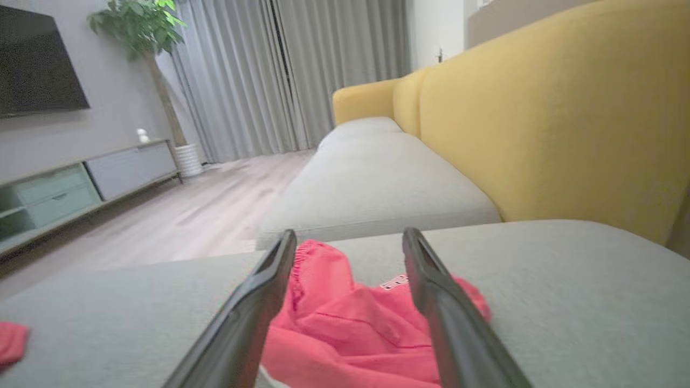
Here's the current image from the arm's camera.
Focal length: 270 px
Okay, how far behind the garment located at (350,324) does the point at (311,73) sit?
~10.3 ft
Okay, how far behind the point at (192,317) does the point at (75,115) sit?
~5.9 ft
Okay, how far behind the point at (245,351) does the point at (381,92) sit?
~8.1 ft
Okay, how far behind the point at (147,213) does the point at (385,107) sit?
~1.7 ft
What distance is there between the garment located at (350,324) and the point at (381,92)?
~8.8 ft
